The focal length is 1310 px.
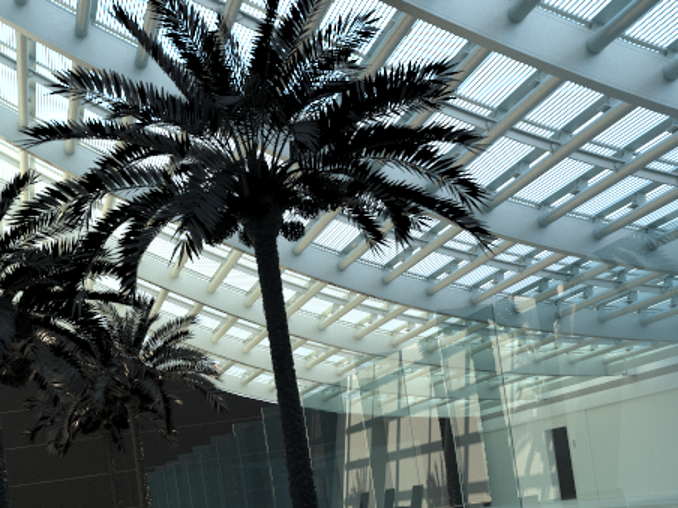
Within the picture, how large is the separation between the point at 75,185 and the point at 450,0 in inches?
178

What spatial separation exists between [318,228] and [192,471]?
329 inches

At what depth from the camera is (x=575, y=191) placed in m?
19.9

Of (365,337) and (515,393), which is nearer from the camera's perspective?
(515,393)

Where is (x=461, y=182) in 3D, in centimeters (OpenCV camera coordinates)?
(133, -76, 1458)

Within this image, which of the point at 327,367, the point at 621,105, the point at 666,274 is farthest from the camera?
the point at 327,367

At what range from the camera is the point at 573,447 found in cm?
974

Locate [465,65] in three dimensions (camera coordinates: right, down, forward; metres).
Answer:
(1.53, -2.23, 16.34)

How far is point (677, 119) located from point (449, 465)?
6656mm

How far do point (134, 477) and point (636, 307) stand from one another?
36343 millimetres

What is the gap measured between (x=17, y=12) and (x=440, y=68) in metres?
8.32

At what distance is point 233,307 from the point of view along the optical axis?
32.2 meters

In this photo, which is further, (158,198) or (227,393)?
(227,393)

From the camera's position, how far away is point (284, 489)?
18954mm

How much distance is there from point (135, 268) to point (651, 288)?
607 centimetres

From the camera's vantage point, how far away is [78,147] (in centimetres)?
2594

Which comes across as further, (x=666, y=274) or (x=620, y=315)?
(x=620, y=315)

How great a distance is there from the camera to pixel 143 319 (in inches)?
1272

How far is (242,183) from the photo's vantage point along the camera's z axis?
47.1ft

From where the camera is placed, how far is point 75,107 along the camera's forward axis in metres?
23.2

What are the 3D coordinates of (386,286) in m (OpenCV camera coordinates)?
(0.96, 0.69, 26.79)

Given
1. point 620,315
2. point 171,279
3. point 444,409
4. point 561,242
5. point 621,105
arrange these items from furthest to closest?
1. point 171,279
2. point 561,242
3. point 621,105
4. point 444,409
5. point 620,315

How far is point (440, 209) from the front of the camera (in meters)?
14.9
